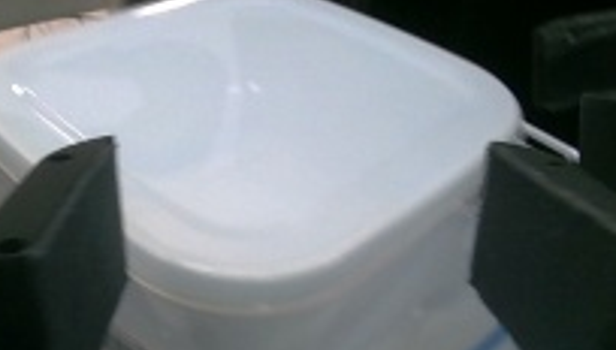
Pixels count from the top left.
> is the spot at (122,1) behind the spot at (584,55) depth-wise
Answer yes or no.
Yes
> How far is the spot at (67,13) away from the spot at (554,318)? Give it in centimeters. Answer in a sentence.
The 3D distance between the spot at (67,13) and the spot at (554,318) comes to 177.6 cm.
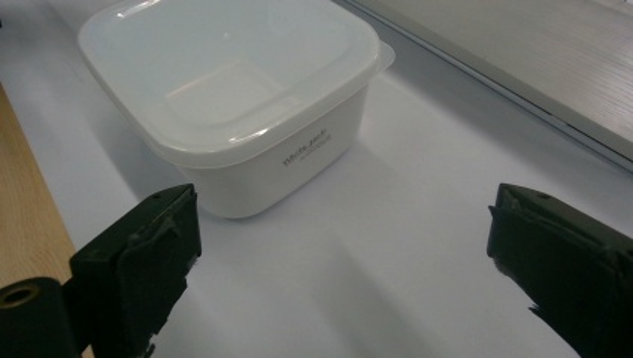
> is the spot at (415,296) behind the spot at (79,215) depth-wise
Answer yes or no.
No
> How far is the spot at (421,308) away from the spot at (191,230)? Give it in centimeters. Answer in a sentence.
The 3D distance between the spot at (421,308) and the spot at (191,230) comes to 11.1 cm.
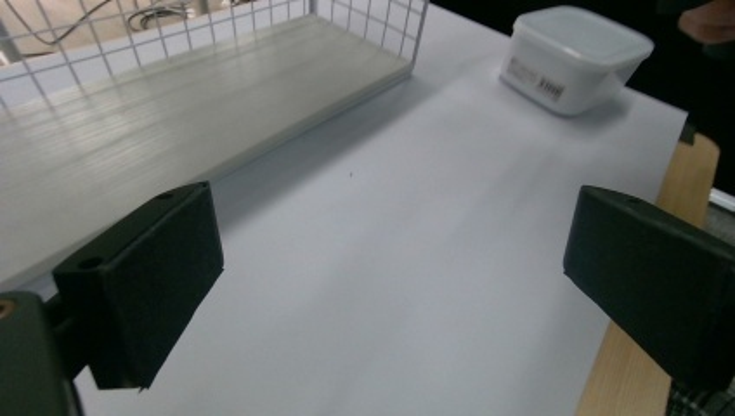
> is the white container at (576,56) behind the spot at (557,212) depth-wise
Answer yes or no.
Yes
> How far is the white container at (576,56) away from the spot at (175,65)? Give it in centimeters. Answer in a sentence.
The 3D distance between the white container at (576,56) and the spot at (175,65) comes to 36.6 cm.
